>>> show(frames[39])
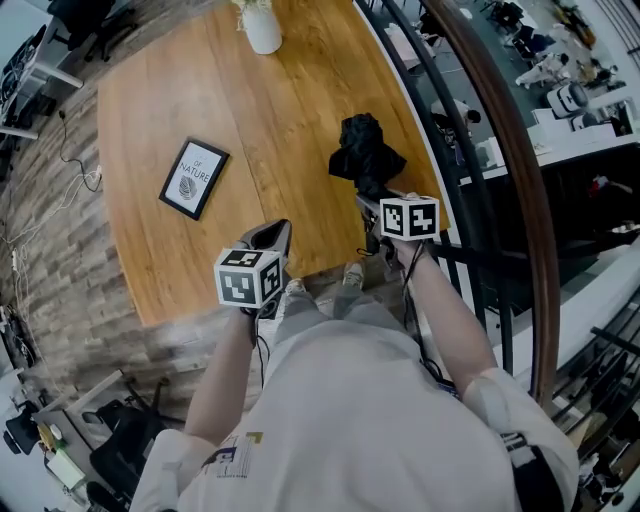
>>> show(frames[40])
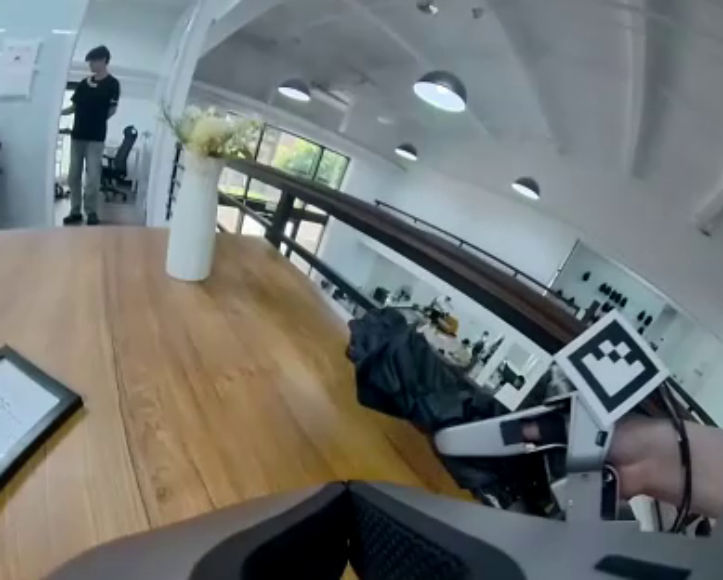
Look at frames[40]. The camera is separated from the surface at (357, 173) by 24.5 feet.
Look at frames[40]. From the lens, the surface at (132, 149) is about 10.6 feet away.
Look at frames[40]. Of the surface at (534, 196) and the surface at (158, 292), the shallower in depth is the surface at (158, 292).
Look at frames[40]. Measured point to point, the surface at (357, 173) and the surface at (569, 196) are 16.3 feet apart.
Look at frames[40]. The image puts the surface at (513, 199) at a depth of 19.1 feet.
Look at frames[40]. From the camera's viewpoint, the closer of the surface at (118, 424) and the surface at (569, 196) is the surface at (118, 424).
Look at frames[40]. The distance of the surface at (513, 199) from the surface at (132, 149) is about 22.8 feet.
